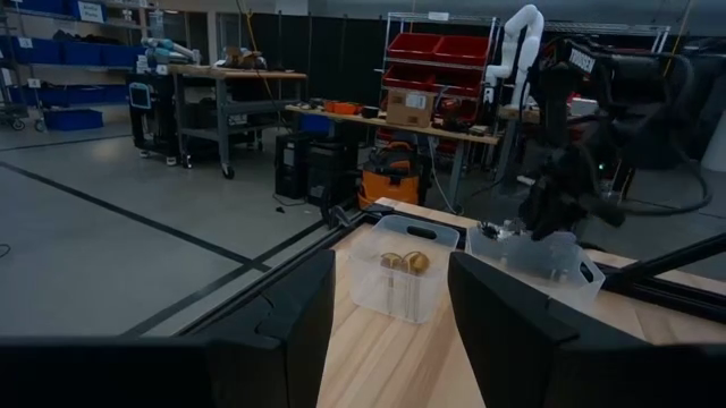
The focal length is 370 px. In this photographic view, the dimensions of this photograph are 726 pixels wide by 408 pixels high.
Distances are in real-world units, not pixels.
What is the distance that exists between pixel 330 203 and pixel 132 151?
262.0 cm

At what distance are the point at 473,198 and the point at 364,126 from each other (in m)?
1.197

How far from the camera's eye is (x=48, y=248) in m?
2.144

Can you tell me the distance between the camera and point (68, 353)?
0.033 metres

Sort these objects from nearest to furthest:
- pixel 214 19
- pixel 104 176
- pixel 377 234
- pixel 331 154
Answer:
pixel 377 234 < pixel 331 154 < pixel 104 176 < pixel 214 19

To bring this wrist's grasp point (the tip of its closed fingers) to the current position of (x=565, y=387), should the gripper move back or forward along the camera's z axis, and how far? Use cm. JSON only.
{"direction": "back", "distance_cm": 5.3}

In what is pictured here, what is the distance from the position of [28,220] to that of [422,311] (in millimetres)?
2997

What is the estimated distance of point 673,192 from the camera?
13.094 ft

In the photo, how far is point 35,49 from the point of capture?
4351mm

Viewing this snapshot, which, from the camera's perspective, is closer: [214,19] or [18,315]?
[18,315]

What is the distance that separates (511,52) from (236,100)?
8.540 feet

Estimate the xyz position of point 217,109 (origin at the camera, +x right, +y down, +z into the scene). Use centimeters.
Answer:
(-139.1, -92.1, 343.3)

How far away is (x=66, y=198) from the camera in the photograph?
2.805 m

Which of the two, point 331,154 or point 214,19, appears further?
point 214,19

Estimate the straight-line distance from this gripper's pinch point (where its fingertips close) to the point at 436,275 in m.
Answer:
0.554

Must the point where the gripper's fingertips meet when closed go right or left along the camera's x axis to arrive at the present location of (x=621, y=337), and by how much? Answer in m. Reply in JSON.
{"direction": "right", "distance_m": 0.033}

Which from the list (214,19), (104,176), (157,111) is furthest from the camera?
(214,19)

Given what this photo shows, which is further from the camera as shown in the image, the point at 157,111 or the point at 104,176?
the point at 157,111

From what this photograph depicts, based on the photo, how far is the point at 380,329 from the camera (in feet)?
1.664

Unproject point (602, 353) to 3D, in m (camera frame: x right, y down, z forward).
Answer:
(0.032, 0.020, 0.049)

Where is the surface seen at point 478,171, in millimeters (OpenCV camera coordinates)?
(1132, -359, 3684)

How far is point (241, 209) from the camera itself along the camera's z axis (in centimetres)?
292.4

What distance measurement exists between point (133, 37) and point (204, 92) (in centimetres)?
271.8

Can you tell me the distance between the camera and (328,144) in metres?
3.088

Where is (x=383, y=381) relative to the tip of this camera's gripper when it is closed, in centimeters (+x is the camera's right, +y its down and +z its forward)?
(1.1, 18.2, 31.3)

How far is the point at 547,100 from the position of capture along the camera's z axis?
2.237 ft

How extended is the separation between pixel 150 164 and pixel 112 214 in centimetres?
126.3
